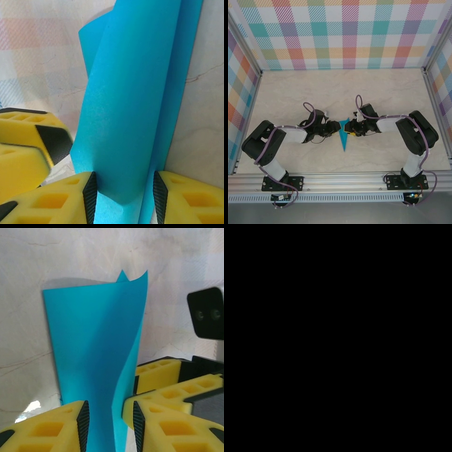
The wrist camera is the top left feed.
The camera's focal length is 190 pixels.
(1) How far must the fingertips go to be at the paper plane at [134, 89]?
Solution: 1.9 in
